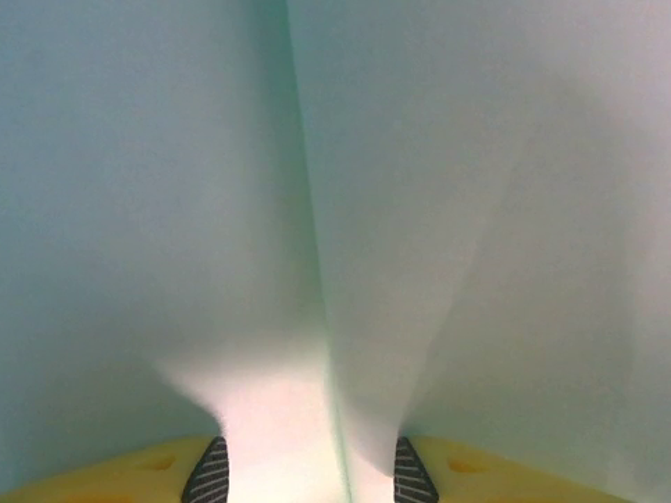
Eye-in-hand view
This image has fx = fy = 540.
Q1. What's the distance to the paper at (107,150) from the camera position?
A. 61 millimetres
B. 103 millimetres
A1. A. 61 millimetres

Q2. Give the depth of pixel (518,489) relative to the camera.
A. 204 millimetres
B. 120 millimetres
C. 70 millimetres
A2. C. 70 millimetres

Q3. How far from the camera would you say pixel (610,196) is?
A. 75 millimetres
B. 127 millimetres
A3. B. 127 millimetres

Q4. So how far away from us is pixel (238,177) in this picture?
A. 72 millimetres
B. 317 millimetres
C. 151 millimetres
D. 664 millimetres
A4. A. 72 millimetres

